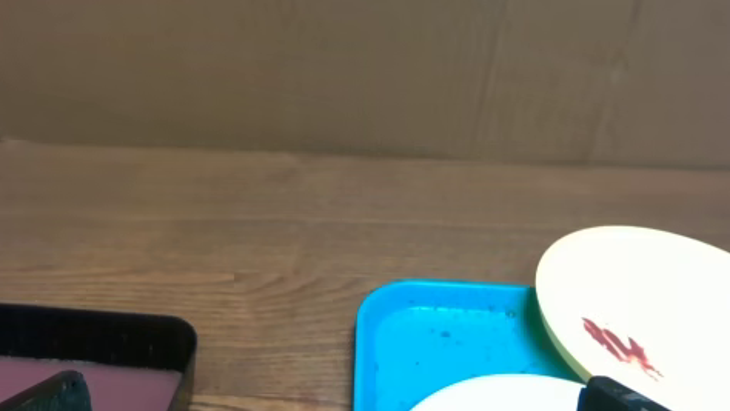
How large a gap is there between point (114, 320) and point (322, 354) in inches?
5.16

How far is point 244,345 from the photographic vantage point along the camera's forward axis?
33.0 centimetres

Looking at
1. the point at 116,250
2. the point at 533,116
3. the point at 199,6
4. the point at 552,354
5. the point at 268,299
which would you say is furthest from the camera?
the point at 533,116

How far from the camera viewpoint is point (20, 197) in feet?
1.60

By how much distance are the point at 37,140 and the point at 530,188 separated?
0.64m

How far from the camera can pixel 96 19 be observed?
559 mm

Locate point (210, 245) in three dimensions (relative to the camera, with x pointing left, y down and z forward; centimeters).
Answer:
(13.7, 3.5, 43.3)

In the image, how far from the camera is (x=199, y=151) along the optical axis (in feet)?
2.00

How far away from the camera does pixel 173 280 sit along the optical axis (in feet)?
1.26

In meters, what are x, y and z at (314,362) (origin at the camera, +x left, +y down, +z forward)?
(0.033, 0.102, 0.321)

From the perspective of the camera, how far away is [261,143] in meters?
0.63

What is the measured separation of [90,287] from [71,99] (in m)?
0.35

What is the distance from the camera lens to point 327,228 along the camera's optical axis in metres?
0.47

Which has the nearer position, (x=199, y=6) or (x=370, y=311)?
(x=370, y=311)

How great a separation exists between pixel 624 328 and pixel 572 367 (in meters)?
0.07

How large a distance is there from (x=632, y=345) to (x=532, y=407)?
0.313ft

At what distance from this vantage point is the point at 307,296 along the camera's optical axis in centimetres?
38.1

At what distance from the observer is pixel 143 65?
1.911 feet

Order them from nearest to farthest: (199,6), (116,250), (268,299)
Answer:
(268,299), (116,250), (199,6)

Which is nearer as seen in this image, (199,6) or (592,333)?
(592,333)

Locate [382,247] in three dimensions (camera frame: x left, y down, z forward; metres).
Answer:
(-0.015, 0.037, 0.446)

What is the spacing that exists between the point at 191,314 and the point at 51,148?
0.39m

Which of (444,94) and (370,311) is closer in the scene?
(370,311)
